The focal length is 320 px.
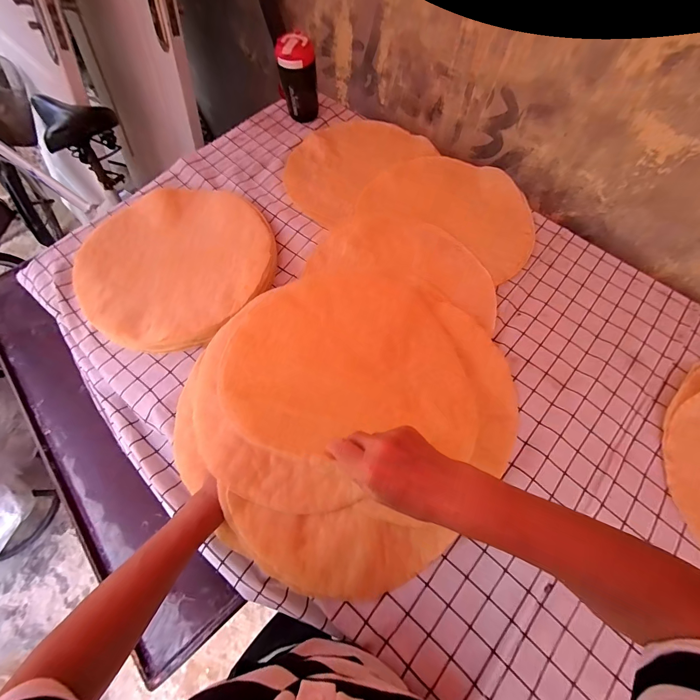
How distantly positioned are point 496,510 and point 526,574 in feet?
0.903

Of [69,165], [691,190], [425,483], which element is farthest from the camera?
[69,165]

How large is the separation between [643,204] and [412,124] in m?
0.586

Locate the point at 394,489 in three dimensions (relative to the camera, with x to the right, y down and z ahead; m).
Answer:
(0.038, 0.119, 0.274)

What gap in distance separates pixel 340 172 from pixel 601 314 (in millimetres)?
603

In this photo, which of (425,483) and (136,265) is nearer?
(425,483)

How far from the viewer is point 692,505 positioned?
0.465 meters

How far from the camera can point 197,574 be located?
471 mm

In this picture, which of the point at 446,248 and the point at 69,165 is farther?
the point at 69,165

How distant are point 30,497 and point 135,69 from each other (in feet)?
4.732

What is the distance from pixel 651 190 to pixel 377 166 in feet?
1.771

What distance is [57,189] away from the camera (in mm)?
1121

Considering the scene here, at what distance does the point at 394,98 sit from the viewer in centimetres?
86.6

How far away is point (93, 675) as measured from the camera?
0.292 metres

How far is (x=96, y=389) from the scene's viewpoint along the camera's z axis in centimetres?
56.7

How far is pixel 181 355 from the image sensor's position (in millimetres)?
564

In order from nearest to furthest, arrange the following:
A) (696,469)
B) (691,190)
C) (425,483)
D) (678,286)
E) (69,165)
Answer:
1. (425,483)
2. (696,469)
3. (691,190)
4. (678,286)
5. (69,165)

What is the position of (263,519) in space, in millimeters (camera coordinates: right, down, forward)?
(-115, 223, 422)

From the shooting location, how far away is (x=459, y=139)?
819 millimetres

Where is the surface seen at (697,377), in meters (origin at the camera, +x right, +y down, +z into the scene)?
(0.582, 0.046, 0.536)

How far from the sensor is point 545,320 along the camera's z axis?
23.00 inches

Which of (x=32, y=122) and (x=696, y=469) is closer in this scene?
(x=696, y=469)

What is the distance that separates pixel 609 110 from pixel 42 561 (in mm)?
2009
